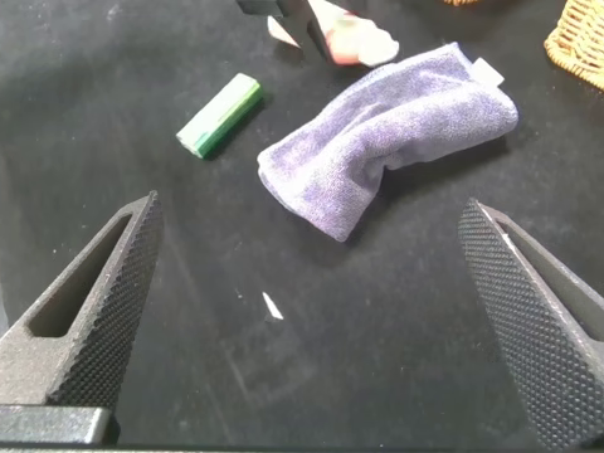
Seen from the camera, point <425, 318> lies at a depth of 25.1 cm.
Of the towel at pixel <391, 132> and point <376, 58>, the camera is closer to the towel at pixel <391, 132>.
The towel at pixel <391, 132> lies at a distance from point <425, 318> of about 11.8 cm.
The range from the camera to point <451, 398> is 22.9 cm.
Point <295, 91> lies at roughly 36.0 cm from the camera.
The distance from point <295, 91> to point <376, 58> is 7.4 cm.
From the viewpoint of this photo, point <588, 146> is 27.9 cm away.
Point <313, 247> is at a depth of 28.9 cm.
